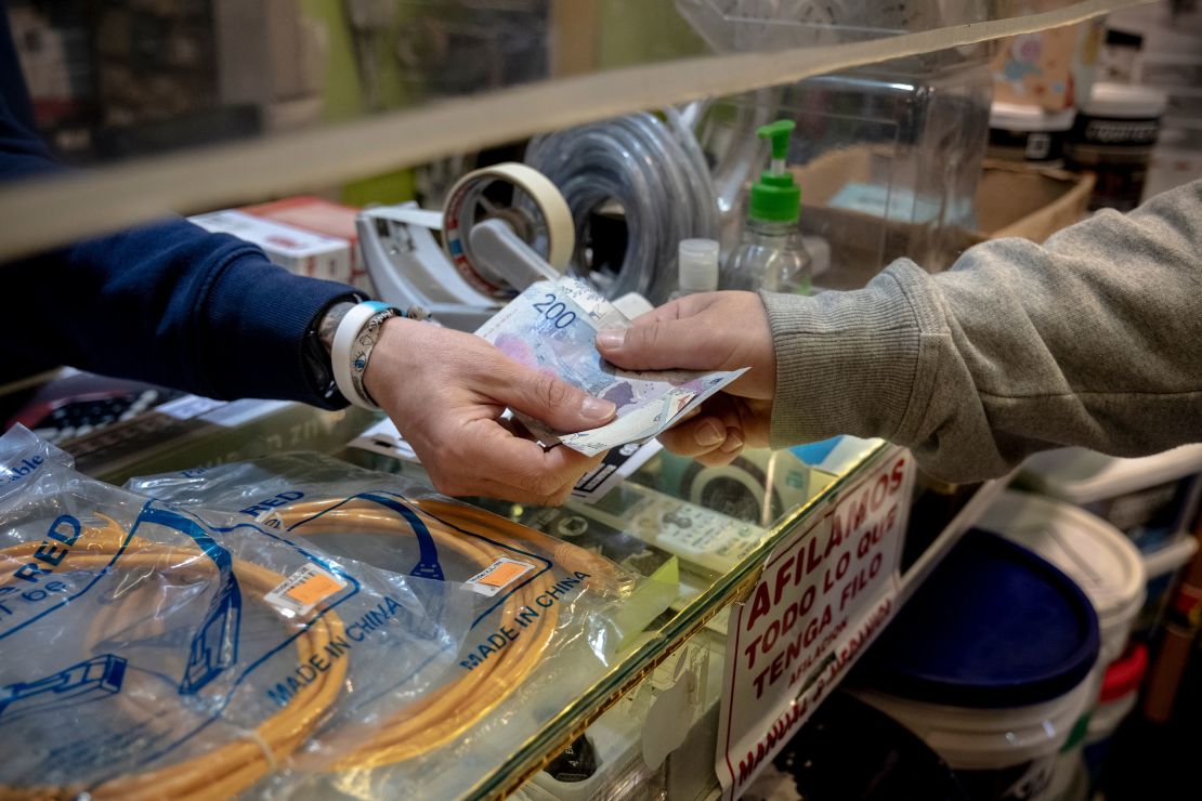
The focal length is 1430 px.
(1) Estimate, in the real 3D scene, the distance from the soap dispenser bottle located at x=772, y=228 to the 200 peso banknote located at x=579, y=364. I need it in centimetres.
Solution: 24.3 centimetres
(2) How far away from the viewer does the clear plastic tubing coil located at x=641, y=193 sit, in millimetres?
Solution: 1147 millimetres
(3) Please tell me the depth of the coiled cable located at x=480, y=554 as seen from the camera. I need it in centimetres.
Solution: 87.0 centimetres
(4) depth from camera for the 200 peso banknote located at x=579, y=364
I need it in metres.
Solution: 0.986 metres
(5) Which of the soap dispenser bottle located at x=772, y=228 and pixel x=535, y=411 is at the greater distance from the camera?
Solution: the soap dispenser bottle located at x=772, y=228
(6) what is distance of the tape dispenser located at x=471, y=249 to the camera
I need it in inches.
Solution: 44.5 inches
